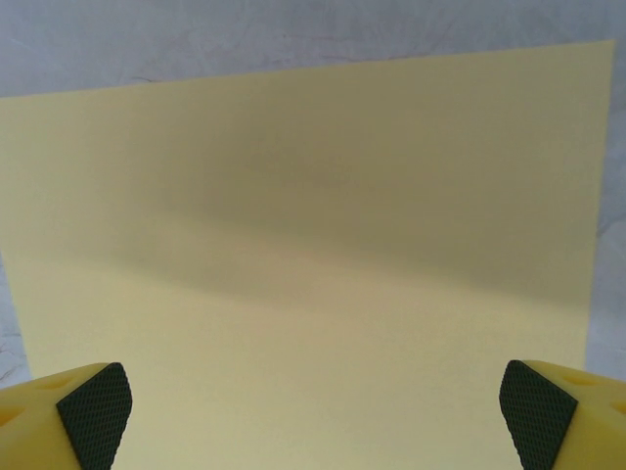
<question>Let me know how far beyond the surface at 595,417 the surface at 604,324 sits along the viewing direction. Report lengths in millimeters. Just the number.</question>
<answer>54</answer>
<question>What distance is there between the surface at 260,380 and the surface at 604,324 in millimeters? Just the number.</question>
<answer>111</answer>
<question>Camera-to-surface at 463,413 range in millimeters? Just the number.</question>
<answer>128</answer>
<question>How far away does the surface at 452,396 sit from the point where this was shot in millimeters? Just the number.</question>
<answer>127</answer>
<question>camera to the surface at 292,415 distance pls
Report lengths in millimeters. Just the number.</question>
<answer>134</answer>
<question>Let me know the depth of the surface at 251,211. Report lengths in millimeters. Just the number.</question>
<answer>119</answer>
